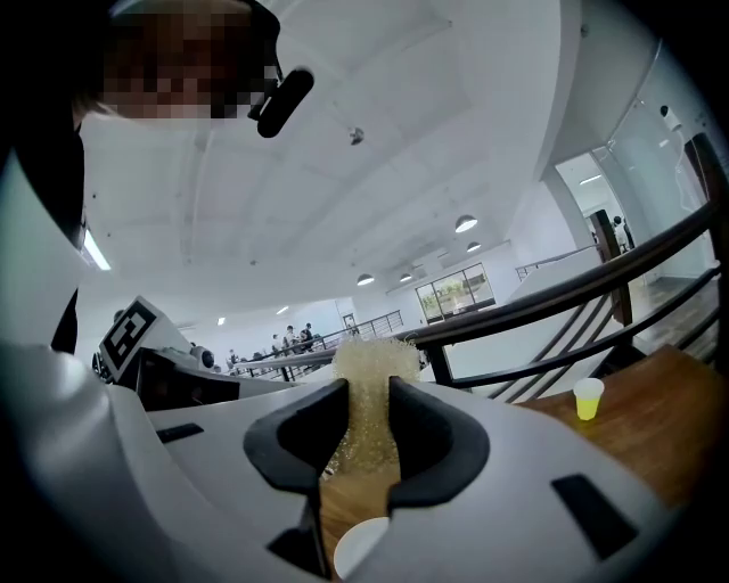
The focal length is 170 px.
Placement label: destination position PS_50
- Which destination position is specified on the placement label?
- PS_50
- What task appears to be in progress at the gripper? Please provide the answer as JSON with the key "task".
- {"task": "holding a pale yellow, porous-looking object between the gripper jaws"}
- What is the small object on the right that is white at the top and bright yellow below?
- It is a small cup.
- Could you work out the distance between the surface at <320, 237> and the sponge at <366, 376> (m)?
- about 4.70 meters
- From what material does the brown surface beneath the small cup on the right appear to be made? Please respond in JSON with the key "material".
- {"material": "wood"}
